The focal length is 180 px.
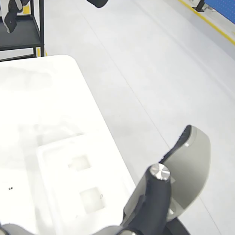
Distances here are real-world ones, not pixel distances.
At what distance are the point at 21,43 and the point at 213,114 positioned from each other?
5.123 ft

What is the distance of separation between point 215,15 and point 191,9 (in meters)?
0.333

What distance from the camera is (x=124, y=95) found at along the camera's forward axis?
1503 mm

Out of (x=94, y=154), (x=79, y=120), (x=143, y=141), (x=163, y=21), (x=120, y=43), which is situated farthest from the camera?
(x=163, y=21)

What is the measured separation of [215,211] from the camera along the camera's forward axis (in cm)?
119.8

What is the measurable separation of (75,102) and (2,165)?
285 mm

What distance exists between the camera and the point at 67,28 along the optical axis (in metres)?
1.800

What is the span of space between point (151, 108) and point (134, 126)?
23.4 cm

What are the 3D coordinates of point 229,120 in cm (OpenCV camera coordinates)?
(89.7, 2.6, 169.9)

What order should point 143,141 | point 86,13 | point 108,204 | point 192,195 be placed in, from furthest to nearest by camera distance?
1. point 86,13
2. point 143,141
3. point 108,204
4. point 192,195

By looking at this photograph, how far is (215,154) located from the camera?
1448mm

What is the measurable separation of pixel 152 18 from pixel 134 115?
5.128 feet

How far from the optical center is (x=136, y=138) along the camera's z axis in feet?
4.314

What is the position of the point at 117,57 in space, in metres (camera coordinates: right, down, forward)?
(-0.009, -0.555, 1.742)

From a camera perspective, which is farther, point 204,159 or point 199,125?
point 199,125

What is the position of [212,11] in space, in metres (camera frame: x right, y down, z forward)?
(1.317, -1.470, 2.822)

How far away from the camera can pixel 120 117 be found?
1371 mm

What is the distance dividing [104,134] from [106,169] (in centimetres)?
9.6

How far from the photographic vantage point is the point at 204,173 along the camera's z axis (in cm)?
9.3

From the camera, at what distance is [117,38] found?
192.4 centimetres

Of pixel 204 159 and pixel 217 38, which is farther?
pixel 217 38

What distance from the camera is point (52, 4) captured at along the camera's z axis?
2.006m

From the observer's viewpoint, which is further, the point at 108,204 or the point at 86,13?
the point at 86,13
